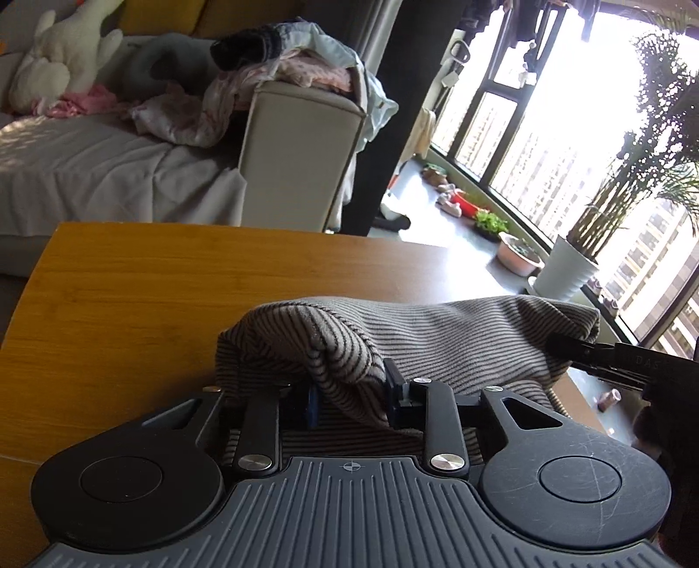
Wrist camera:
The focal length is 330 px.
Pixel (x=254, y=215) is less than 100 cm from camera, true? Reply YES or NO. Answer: YES.
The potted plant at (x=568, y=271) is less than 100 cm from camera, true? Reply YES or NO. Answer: NO.
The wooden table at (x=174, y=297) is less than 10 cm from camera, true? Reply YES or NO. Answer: NO.
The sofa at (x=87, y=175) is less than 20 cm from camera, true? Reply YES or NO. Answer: NO.
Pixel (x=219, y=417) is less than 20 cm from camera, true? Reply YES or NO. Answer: YES.
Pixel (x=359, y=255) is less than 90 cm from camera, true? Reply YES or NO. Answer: YES.
